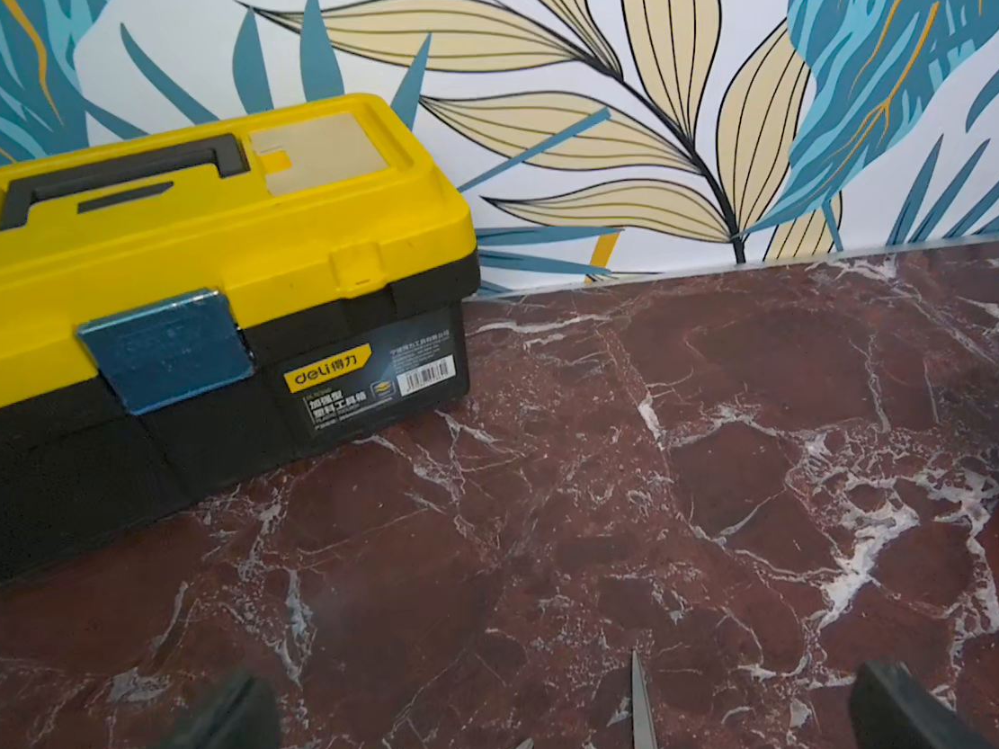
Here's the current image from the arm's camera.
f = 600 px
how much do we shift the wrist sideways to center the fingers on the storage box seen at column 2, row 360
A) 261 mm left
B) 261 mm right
A
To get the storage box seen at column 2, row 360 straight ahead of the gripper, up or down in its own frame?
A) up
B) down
B
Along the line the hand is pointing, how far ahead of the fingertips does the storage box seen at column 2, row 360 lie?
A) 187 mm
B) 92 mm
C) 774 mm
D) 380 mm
A
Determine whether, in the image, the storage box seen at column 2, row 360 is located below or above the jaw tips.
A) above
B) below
A
